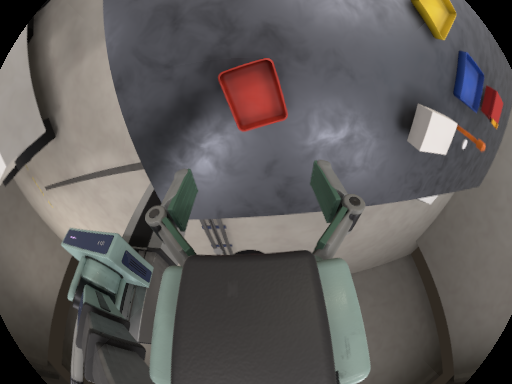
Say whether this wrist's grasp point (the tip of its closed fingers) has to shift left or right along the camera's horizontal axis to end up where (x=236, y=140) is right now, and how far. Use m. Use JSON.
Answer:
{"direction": "left", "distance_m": 0.032}

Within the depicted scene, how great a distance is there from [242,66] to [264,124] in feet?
0.312

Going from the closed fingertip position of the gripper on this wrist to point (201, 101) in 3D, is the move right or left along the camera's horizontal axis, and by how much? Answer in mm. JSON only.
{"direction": "left", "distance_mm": 85}

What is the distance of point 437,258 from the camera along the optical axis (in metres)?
2.178

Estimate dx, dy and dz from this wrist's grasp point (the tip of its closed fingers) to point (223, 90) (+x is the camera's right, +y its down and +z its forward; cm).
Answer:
(-4.3, -13.0, 7.3)

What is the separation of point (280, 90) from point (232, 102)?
0.077 metres

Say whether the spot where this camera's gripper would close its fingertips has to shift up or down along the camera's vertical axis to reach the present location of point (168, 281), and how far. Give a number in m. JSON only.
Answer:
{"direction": "down", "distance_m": 0.045}

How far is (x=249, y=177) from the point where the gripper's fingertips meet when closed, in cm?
21.5

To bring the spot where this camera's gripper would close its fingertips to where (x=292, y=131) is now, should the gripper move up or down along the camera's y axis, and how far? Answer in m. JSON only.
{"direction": "up", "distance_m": 0.093}

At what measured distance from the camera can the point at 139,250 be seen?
0.601 meters

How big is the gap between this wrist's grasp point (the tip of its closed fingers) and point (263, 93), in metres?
0.171

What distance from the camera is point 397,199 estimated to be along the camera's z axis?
423mm

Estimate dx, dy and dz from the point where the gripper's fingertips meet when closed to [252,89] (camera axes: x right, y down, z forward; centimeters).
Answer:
(-0.3, -14.4, 9.4)

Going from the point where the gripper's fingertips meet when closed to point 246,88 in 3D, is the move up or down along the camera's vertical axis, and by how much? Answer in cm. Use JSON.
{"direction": "up", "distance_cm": 14.5}

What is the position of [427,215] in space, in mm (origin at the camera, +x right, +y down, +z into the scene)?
(3566, 489, 2251)

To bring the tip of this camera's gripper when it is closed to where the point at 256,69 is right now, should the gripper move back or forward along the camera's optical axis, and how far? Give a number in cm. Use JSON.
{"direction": "forward", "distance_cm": 7.2}

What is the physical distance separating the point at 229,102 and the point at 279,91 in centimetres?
7.5

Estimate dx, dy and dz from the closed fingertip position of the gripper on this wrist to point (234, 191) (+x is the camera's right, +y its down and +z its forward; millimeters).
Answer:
(-45, 12, 238)

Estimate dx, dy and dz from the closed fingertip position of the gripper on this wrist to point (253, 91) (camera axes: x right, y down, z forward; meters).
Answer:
(-0.001, -0.141, 0.096)

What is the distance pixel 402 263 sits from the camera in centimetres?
360.7
